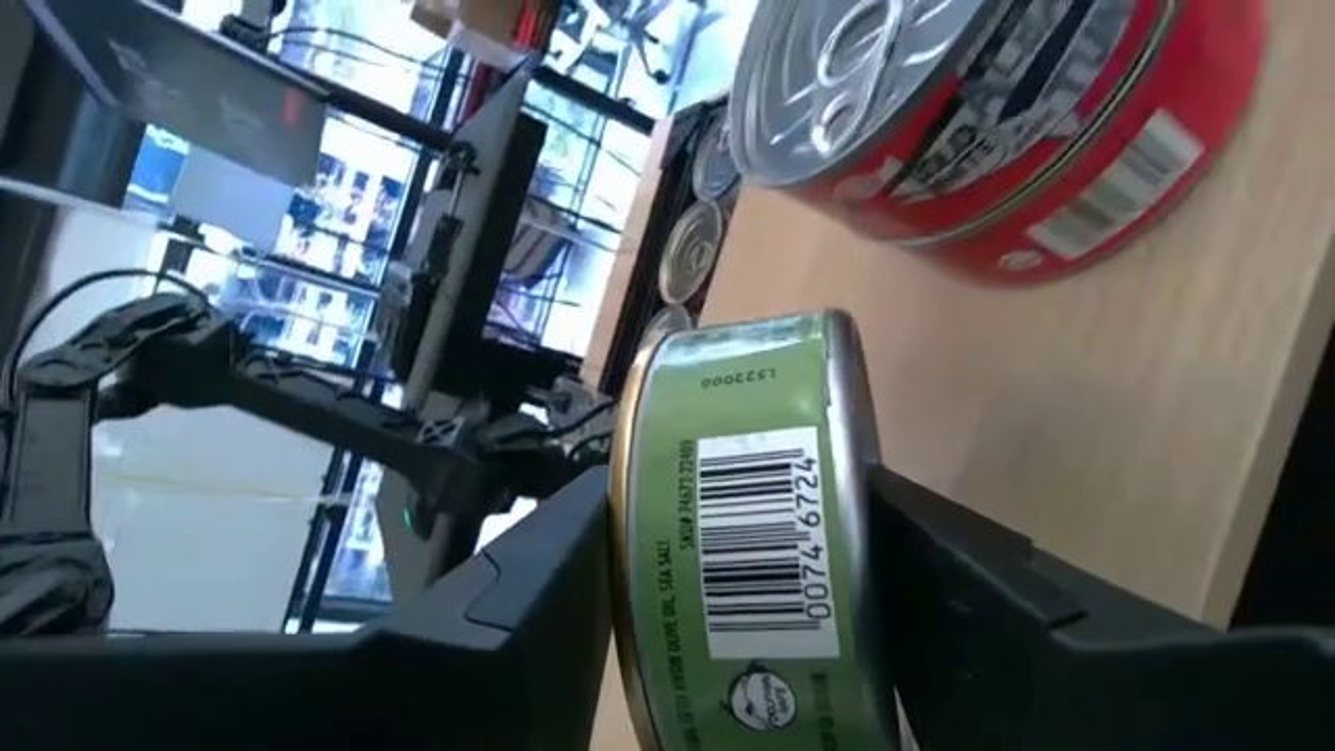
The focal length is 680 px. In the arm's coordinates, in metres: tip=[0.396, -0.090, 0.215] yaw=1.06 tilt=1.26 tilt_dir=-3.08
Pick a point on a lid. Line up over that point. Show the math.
Lid: pixel (622, 530)
Going straight down, the gripper lands at: (1019, 561)
Error right in the picture ≈ 0.006 m (as if seen from straight overhead; perspective puts the point's pixel left of the landing spot)
Error up in the picture ≈ -0.013 m (as if seen from straight overhead; perspective puts the point's pixel above the landing spot)
Picture right, in the arm's axes = (cos(yaw), sin(yaw)) = (cos(1.06), sin(1.06)) = (0.489, 0.872)
Picture up, in the arm's axes = (-sin(yaw), cos(yaw)) = (-0.872, 0.489)
Move = error right × picture right + error up × picture up = 0.006 × (0.489, 0.872) + (-0.013) × (-0.872, 0.489) = (0.014, -0.001) m
New position = tip + move = (0.396, -0.090) + (0.014, -0.001) = (0.410, -0.091) m
Distance to move = √(0.014² + (-0.001)²) = 0.014 m
Already lined up (within 0.02 m)? 0.014 < 0.02, so yes
